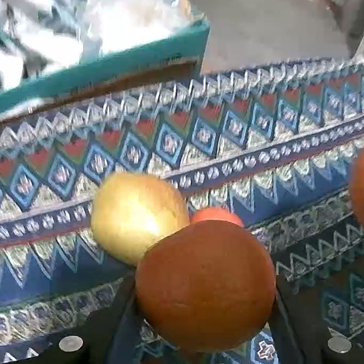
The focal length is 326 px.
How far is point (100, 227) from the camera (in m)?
0.224
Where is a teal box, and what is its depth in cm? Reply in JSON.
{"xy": [98, 73], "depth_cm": 41.0}
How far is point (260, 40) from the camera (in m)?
1.098
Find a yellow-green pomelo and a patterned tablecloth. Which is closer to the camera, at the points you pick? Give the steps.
Yellow-green pomelo: pixel (137, 215), depth: about 21.4 cm
Patterned tablecloth: pixel (19, 211), depth: about 25.3 cm
Comparison: 21.4 < 25.3
Closer: yellow-green pomelo
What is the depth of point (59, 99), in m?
0.401
